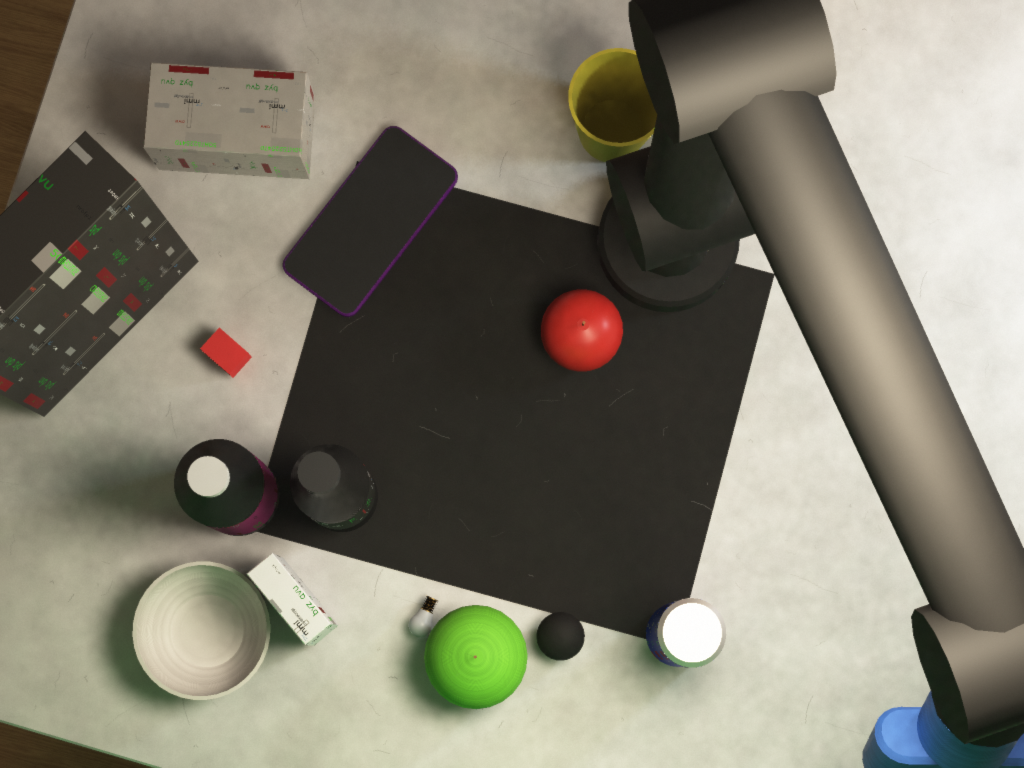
Operator: Estimate the camera's range to the box at x=229, y=120. Give it in m. Leave out the unit.
Robot: 1.69
Operator: Estimate the camera's range to the phone at x=370, y=221. Give it in m. Leave out the unit.
Robot: 1.75
Operator: Estimate the camera's range to the block at x=226, y=352. Give it in m. Leave out the unit.
Robot: 1.72
Operator: Estimate the camera's range to the can at x=686, y=633. Give it in m. Leave out the unit.
Robot: 1.58
Operator: Estimate the camera's range to pixel x=987, y=247. Give it in m. Leave out the unit.
Robot: 1.76
Operator: Estimate the camera's range to pixel x=644, y=110. Give it in m. Leave out the unit.
Robot: 1.75
Operator: Estimate how far from the lens pixel x=425, y=651 is. Give it in m. Leave out the unit.
Robot: 1.67
Operator: Depth comparison between pixel x=590, y=219 and pixel x=881, y=301: which is farther?
Robot: pixel x=590, y=219
